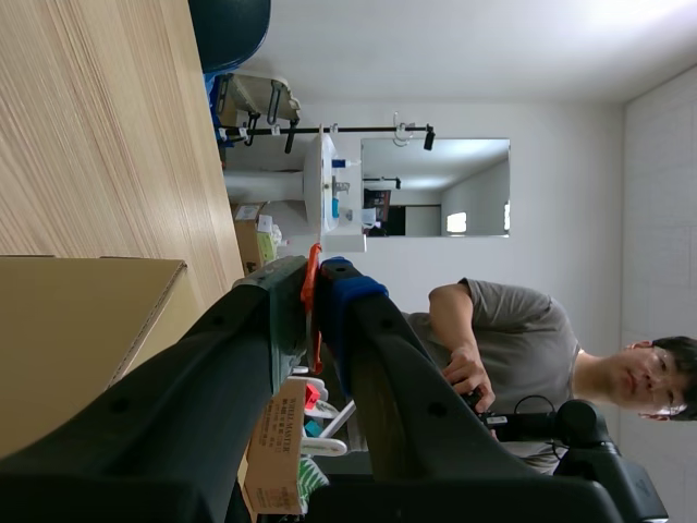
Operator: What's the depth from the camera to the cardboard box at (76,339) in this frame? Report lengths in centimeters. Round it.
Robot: 15 centimeters
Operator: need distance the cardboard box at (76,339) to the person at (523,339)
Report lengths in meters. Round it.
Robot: 0.96 meters
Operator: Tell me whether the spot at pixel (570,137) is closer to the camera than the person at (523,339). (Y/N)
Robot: N
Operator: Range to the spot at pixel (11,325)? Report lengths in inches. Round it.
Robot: 6 inches
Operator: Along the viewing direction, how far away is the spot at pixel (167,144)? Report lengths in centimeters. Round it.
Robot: 39 centimeters
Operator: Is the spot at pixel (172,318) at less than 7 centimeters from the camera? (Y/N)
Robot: N
